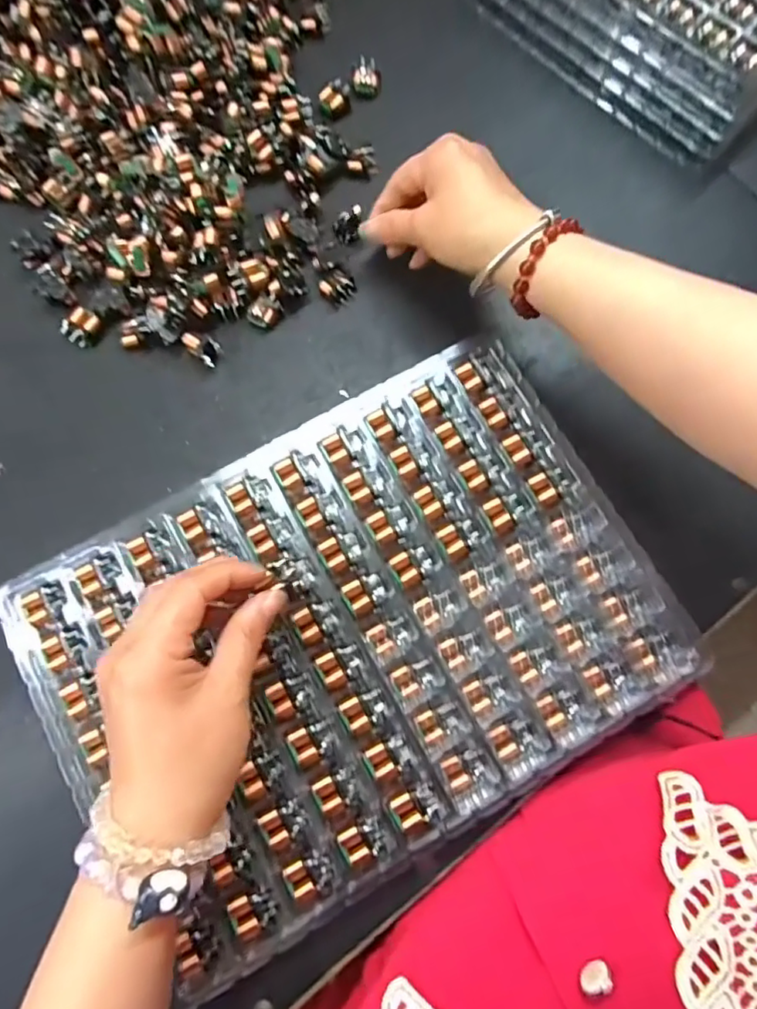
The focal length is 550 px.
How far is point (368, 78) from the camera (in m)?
0.416
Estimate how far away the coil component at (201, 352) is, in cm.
36.9
